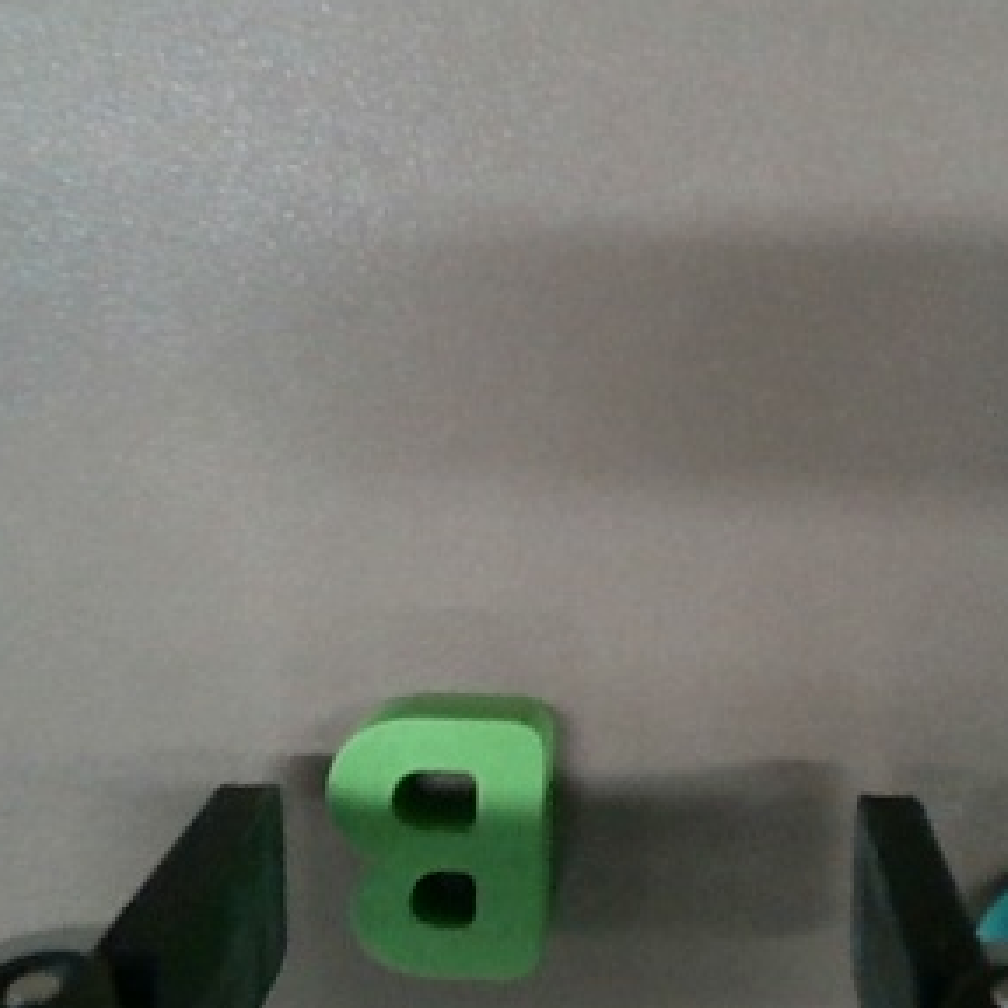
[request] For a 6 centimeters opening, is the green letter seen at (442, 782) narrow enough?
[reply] yes
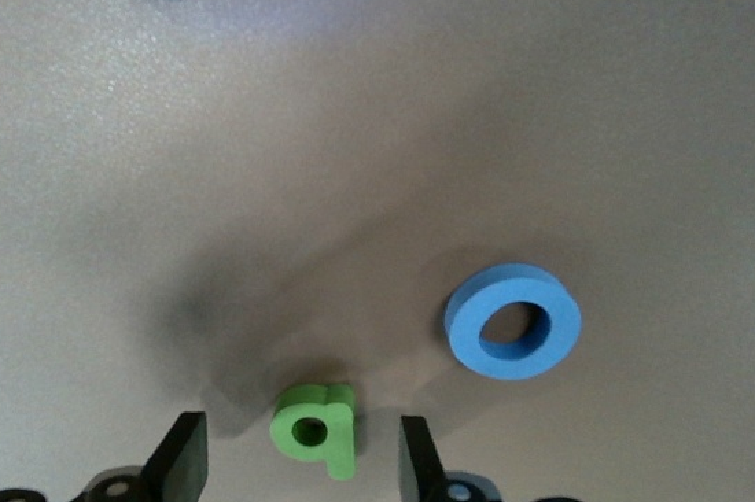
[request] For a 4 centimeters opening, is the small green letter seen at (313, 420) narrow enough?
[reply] yes
